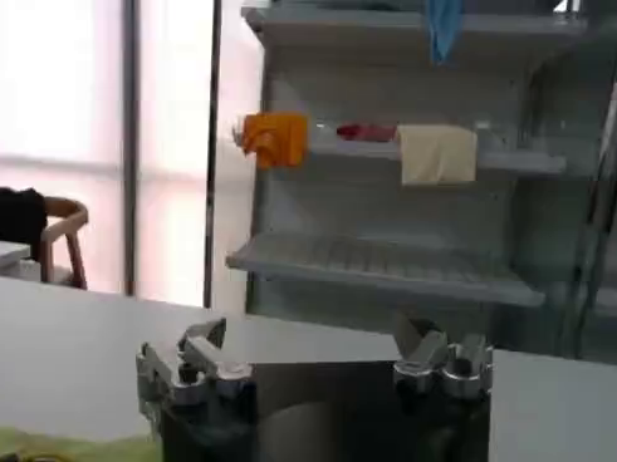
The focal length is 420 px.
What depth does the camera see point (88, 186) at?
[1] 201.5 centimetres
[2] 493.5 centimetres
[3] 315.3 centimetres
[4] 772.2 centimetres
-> 1
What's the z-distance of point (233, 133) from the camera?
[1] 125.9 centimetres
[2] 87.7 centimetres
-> 1
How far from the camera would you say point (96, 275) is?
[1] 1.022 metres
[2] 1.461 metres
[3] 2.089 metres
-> 3
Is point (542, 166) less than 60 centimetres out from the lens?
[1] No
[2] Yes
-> 1
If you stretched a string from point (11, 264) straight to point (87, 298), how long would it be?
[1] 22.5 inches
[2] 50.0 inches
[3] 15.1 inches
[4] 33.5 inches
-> 3
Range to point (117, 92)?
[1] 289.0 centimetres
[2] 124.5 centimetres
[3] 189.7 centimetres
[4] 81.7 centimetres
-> 3
